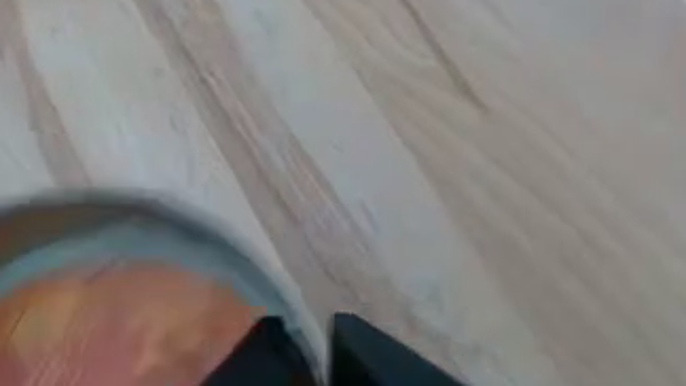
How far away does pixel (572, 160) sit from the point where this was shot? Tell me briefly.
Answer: Around 20.5 centimeters.
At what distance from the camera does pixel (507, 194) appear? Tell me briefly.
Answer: About 20.0 centimeters.
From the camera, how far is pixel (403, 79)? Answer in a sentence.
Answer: It's about 21.3 centimeters away.
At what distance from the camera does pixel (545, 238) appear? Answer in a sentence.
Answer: I'd say 19.6 centimeters.
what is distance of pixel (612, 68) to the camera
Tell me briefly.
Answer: Roughly 21.6 centimeters.
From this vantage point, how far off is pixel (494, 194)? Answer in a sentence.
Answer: The camera is 20.0 centimeters from pixel (494, 194).
